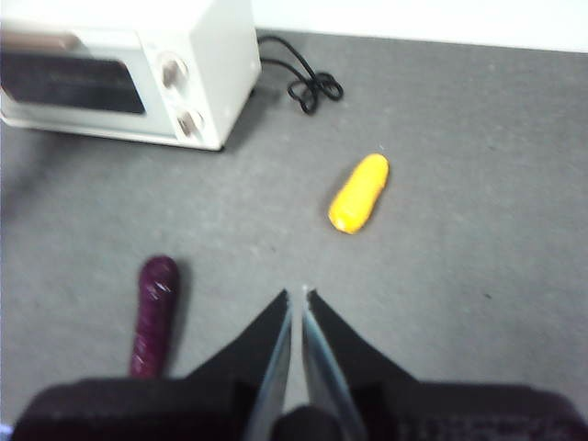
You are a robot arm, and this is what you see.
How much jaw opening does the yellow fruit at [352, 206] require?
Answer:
4 centimetres.
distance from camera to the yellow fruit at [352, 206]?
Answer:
49 centimetres.
